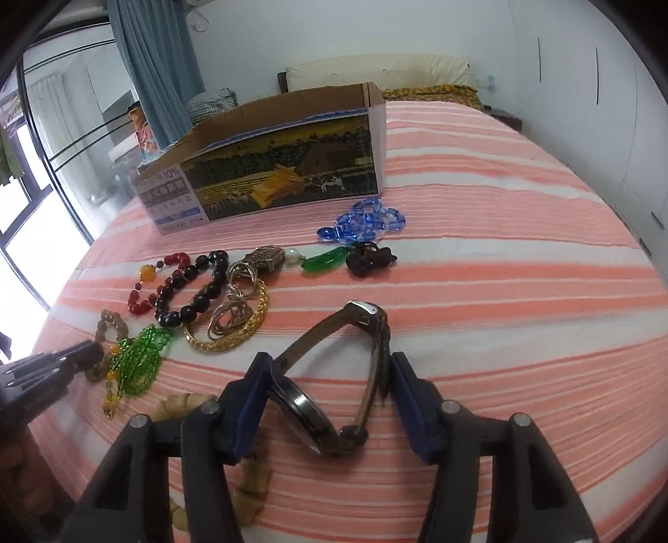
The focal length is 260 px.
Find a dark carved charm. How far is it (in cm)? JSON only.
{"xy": [370, 258], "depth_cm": 16.5}
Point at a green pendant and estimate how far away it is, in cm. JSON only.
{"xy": [324, 260], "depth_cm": 17.7}
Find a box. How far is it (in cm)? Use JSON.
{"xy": [267, 166], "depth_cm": 20.9}
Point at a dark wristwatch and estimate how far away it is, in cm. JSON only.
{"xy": [335, 375], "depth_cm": 12.6}
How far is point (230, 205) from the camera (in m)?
0.244
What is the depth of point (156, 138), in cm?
127.6
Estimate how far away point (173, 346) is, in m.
0.156
